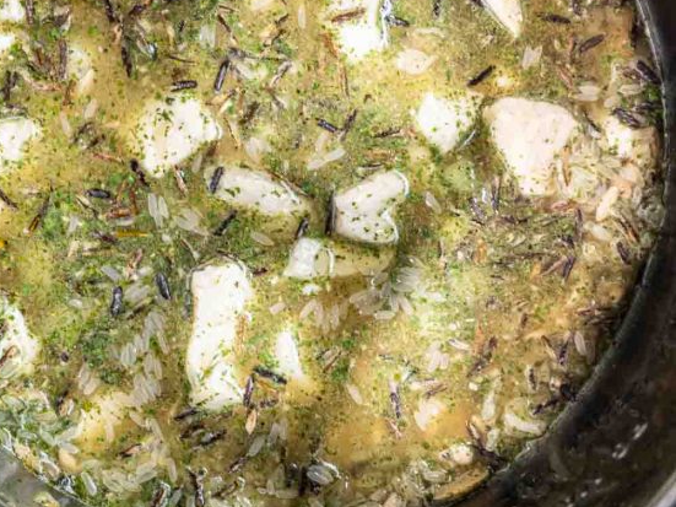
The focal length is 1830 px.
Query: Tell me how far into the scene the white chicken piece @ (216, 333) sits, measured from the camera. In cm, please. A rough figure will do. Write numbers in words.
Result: Fifty centimetres.
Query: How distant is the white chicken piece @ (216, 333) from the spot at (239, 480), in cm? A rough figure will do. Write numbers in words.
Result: Four centimetres.
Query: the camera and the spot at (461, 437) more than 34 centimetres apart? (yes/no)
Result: Yes.
